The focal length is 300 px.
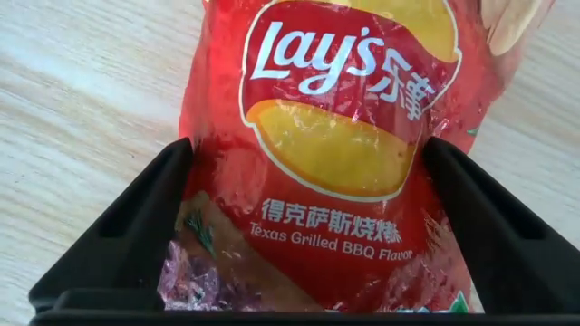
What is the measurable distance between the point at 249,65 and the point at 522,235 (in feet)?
0.300

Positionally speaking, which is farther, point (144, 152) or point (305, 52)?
point (144, 152)

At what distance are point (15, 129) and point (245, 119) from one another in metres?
0.128

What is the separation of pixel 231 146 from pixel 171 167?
0.83 inches

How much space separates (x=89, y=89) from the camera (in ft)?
0.487

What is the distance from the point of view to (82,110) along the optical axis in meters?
0.147

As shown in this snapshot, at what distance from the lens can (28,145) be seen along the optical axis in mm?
142

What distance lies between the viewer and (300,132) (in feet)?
0.290

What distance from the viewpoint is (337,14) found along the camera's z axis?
0.092 meters

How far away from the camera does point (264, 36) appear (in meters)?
0.094

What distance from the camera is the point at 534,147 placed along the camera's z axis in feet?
0.569

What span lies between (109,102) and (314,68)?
0.114m

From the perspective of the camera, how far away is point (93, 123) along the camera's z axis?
14.7cm

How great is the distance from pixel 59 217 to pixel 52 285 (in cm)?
9.6

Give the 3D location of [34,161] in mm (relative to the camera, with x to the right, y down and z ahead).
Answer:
(-121, -1, 141)

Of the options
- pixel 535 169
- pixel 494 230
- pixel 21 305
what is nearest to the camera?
pixel 494 230

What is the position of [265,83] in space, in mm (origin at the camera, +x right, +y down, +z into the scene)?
(-7, -25, 92)

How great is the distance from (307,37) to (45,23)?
146 millimetres

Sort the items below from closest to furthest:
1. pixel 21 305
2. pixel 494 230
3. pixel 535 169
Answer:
pixel 494 230 < pixel 21 305 < pixel 535 169

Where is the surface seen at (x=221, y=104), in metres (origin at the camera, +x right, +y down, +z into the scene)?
(-0.022, -0.020, 0.098)

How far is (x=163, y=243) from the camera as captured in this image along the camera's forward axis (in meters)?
0.090

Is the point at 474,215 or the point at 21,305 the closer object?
the point at 474,215

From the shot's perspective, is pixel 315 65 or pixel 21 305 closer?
pixel 315 65
